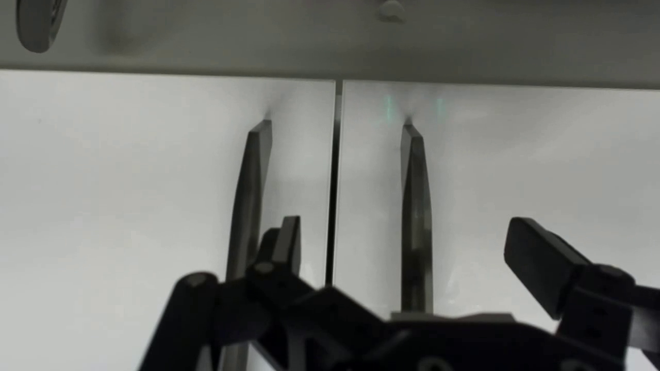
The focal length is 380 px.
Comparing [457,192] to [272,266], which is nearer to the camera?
[272,266]

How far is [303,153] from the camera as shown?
22.2 centimetres

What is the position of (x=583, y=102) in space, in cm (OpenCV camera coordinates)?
(15.1, -4.9, 22.4)

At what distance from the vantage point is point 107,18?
25.78 inches

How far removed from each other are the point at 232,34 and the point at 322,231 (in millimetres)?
534

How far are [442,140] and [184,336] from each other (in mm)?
178

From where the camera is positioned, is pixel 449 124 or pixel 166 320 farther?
pixel 449 124

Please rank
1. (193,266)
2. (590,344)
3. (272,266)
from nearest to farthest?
(590,344)
(272,266)
(193,266)

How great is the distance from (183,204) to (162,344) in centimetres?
14.2

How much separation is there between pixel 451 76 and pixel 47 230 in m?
0.577

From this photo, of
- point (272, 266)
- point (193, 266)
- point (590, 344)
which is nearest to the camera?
point (590, 344)

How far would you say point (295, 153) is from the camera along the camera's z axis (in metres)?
0.223

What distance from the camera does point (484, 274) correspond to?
0.208 metres

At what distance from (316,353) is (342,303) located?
1.7 centimetres

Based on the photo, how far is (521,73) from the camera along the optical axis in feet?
2.010

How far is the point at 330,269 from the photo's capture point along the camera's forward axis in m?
0.214

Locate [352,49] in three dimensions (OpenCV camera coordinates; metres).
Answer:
(0.038, -0.227, 0.628)

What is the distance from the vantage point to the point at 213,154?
0.724 ft

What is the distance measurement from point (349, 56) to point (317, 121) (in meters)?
0.441

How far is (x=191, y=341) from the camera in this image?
0.085m

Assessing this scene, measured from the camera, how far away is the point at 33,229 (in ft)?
0.709

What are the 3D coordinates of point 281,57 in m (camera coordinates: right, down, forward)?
(-0.080, -0.214, 0.631)

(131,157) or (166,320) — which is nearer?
(166,320)
